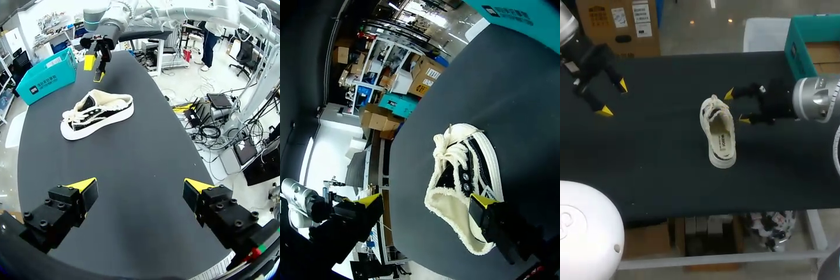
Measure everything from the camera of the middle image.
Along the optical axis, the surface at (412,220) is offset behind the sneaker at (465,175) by 0.23 meters.
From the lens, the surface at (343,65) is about 2.39 meters away.
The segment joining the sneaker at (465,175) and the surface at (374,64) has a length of 2.69 meters.
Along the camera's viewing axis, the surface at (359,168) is 2.63 meters out.
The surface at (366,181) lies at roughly 2.38 meters from the camera.
